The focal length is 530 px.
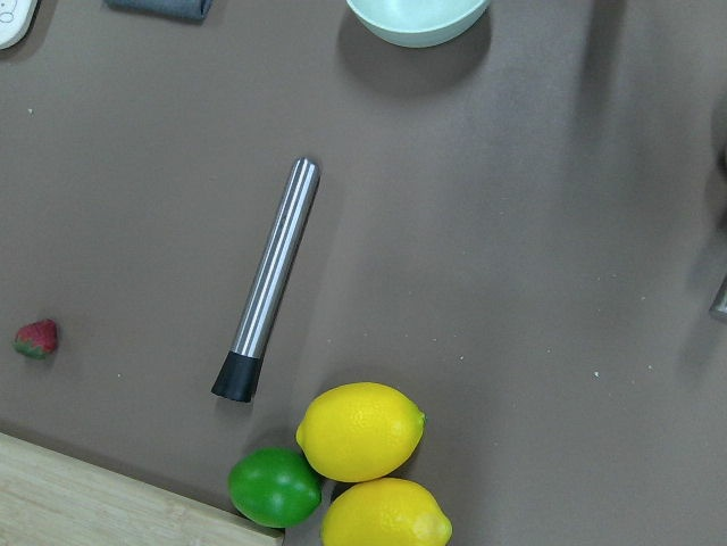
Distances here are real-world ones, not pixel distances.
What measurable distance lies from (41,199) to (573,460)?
0.523 m

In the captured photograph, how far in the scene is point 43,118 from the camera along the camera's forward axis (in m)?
0.525

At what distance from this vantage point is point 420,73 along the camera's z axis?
0.457 meters

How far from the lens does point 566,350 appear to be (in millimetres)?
394

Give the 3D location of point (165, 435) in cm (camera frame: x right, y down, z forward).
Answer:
(-16.7, 13.7, 44.0)

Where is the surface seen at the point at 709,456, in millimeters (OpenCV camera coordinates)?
(240, 129, 363)

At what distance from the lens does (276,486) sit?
370 millimetres

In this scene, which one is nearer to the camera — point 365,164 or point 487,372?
point 487,372

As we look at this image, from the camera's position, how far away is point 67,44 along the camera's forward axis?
536 mm

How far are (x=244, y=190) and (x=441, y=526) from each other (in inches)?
12.25

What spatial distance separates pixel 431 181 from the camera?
1.434 ft

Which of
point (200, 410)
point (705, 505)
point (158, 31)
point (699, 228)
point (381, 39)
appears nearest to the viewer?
point (705, 505)

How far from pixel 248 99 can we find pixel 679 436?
1.457 ft

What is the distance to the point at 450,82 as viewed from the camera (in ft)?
1.476

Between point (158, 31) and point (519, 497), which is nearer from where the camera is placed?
point (519, 497)

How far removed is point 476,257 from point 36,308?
40.2 cm

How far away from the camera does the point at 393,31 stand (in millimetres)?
413

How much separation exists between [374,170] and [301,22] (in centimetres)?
16.5

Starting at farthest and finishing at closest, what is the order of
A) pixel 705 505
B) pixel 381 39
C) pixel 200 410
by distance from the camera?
pixel 381 39 > pixel 200 410 > pixel 705 505

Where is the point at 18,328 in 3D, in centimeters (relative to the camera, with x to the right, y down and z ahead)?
(-32.1, 5.3, 48.6)

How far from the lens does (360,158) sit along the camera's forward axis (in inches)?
17.83

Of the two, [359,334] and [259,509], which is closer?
[259,509]

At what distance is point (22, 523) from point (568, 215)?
513 mm
